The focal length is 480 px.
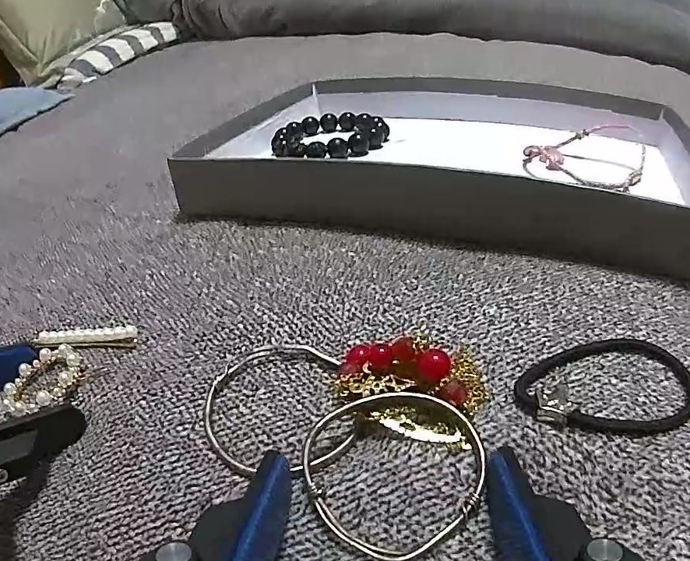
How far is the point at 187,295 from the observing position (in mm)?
200

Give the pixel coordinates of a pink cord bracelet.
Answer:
(585,166)

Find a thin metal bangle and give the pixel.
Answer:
[395, 489]

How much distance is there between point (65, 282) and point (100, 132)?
0.356m

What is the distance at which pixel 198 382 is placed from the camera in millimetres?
155

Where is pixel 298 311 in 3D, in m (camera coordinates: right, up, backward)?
(-0.017, -0.011, -0.179)

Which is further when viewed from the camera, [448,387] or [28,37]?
[28,37]

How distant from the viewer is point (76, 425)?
0.471 feet

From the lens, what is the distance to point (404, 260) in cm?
19.9

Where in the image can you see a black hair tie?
(609,384)

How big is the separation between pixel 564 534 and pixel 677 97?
23.33 inches

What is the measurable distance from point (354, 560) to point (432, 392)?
0.166ft

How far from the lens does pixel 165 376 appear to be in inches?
6.28

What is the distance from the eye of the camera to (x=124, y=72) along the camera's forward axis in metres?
0.860

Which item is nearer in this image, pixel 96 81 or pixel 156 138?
pixel 156 138

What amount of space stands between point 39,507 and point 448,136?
326 millimetres

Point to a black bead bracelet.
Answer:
(330, 136)

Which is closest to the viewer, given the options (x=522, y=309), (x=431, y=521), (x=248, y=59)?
(x=431, y=521)

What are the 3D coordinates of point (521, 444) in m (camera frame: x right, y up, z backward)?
(0.048, -0.044, -0.119)

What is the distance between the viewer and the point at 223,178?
0.817 ft

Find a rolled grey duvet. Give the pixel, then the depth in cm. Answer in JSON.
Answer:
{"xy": [469, 18], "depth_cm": 72.0}

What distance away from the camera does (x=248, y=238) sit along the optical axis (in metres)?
0.235

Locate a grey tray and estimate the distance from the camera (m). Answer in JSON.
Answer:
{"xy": [453, 216], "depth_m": 0.207}
